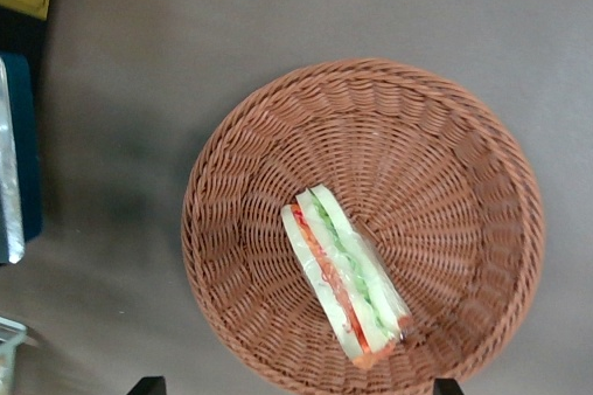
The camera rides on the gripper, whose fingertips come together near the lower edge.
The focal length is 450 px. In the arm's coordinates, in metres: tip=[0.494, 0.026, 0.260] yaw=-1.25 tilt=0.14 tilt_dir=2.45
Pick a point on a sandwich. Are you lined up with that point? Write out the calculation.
Sandwich: at (346, 278)
Going straight down, the gripper lands at: (348, 248)
Error right in the picture: about -0.001 m
Error up in the picture: about -0.019 m
Picture right, in the arm's axes = (cos(yaw), sin(yaw)) = (cos(-1.25), sin(-1.25)) = (0.315, -0.949)
Picture up, in the arm's axes = (-sin(yaw), cos(yaw)) = (0.949, 0.315)
Move = error right * picture right + error up * picture up = -0.001 * (0.315, -0.949) + (-0.019) * (0.949, 0.315) = (-0.018, -0.005) m
New position = tip + move = (0.494, 0.026) + (-0.018, -0.005) = (0.476, 0.021) m
Distance to move = sqrt((-0.018)^2 + (-0.005)^2) = 0.019 m
Lined up (within 0.02 m)? 0.019 < 0.02, so yes
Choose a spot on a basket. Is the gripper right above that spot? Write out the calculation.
Basket: at (451, 151)
Going straight down, the gripper lands at: (348, 248)
Error right in the picture: about 0.082 m
Error up in the picture: about 0.069 m
Picture right, in the arm's axes = (cos(yaw), sin(yaw)) = (cos(-1.25), sin(-1.25)) = (0.315, -0.949)
Picture up, in the arm's axes = (-sin(yaw), cos(yaw)) = (0.949, 0.315)
Move = error right * picture right + error up * picture up = 0.082 * (0.315, -0.949) + 0.069 * (0.949, 0.315) = (0.091, -0.056) m
New position = tip + move = (0.494, 0.026) + (0.091, -0.056) = (0.585, -0.030) m
Distance to move = sqrt(0.091^2 + (-0.056)^2) = 0.107 m
Lined up (within 0.02 m)? 0.107 >= 0.02, so no
